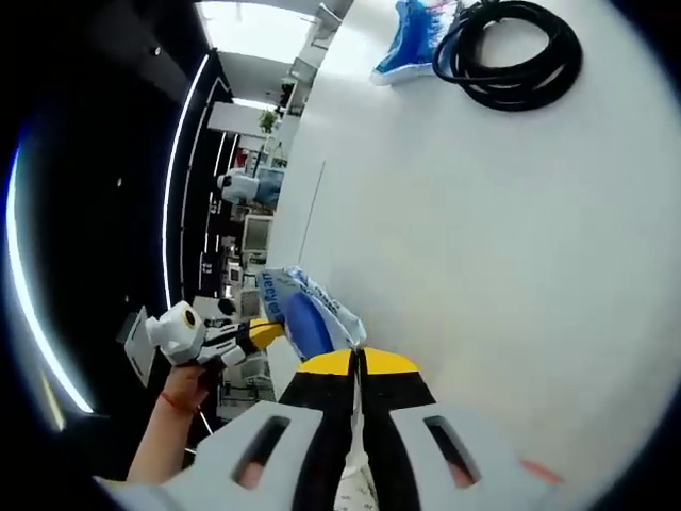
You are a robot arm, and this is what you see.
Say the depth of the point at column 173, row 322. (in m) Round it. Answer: 0.20
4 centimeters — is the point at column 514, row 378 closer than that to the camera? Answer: no
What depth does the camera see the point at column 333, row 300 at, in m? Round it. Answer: 0.17
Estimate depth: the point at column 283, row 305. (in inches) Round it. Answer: 10
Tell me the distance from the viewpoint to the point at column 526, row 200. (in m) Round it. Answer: 0.09
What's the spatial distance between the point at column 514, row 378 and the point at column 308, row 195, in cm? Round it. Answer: 45
